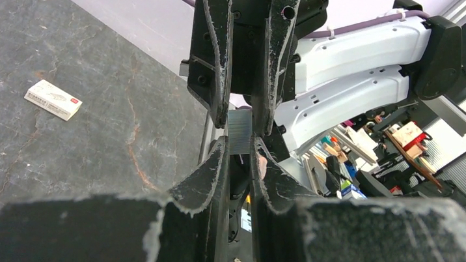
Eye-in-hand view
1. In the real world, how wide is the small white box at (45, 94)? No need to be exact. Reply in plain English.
I'd put it at 31 millimetres.
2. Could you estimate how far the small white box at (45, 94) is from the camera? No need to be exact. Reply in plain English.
Maybe 347 millimetres.
